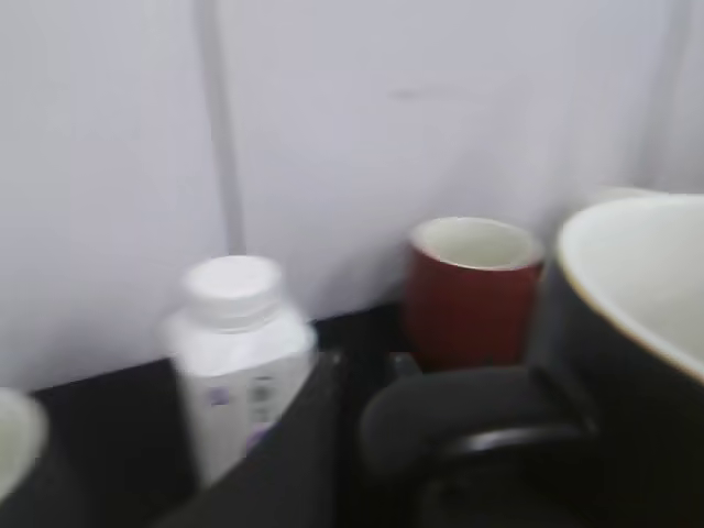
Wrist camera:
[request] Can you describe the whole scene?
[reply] A white plastic bottle with a label and a red cup with a pale inside stand on a dark surface against a whitish wall. A large dark cup with a white inside is close to the camera on the right, and part of another rounded item with a pale inside shows at the left edge. Dark, blurry shapes fill the bottom of the view.
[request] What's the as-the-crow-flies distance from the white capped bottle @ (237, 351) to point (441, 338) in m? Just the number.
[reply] 0.150
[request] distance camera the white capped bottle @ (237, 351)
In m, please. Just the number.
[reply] 0.230
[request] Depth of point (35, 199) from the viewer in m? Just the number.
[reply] 0.296
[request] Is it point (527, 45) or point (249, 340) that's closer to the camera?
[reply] point (249, 340)
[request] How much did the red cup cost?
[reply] Can't tell from the photo.
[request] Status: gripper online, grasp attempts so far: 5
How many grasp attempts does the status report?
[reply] 5 attempts
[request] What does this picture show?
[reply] It is a blurry close view of a white bottle and some cups on a dark surface in front of a pale wall.
